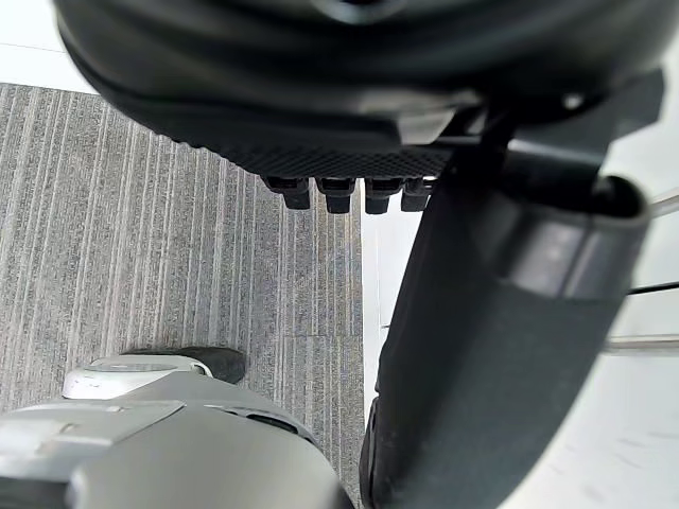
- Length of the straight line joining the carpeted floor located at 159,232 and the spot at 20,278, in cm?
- Estimated: 20.8 cm.
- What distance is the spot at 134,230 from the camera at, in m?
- About 0.539 m from the camera.
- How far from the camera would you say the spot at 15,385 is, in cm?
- Close to 45.9 cm.
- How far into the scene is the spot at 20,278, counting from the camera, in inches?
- It's about 19.0 in away.
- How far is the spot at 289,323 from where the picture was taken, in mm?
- The depth is 582 mm.
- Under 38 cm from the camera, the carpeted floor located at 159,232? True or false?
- False.
